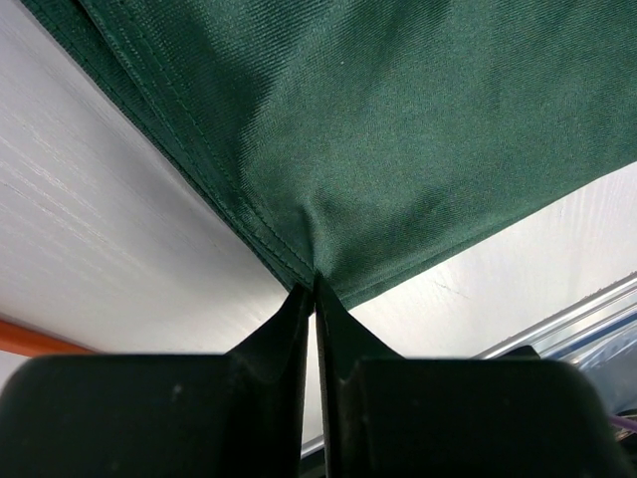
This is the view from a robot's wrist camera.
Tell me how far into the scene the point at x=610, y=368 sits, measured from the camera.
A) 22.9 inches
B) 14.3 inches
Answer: B
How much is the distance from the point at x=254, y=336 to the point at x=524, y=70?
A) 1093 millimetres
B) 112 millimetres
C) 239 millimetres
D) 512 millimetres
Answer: B
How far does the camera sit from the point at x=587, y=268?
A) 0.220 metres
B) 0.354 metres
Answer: A
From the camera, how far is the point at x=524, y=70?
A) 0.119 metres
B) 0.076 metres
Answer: A
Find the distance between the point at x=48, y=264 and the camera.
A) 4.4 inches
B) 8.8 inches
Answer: A
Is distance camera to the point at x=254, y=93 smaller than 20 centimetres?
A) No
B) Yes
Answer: B
